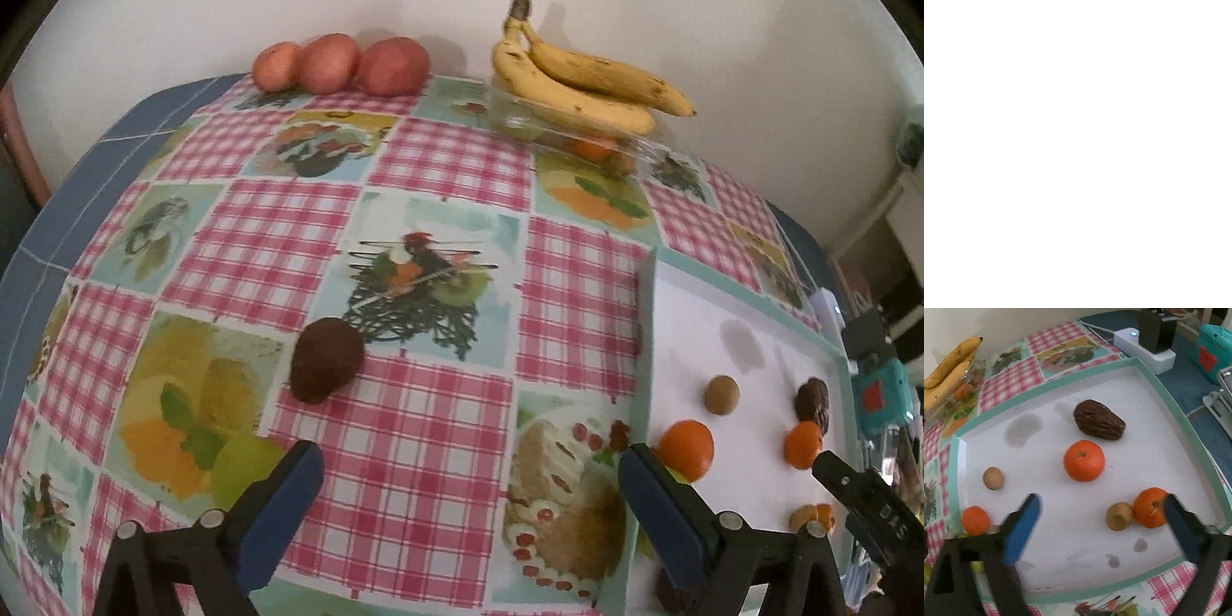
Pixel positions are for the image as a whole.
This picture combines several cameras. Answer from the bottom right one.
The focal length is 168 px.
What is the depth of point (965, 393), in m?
0.241
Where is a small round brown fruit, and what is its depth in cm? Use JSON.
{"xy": [993, 477], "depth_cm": 15.3}
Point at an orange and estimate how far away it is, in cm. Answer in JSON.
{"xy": [1150, 507], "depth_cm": 12.5}
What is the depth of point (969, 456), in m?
0.189
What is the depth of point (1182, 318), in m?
0.303
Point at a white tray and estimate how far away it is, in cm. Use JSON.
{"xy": [1180, 416], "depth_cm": 16.2}
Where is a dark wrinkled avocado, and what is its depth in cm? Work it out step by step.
Position in the image: (1099, 423)
Opposite edges: (1073, 410), (1123, 431)
Size in the image = √((1123 − 1073)² + (431 − 410)²) = 54 px
True size ≈ 5.5 cm
Depth = focal length × true size / size in the image = 168 × 5.5 / 54 = 17.1 cm
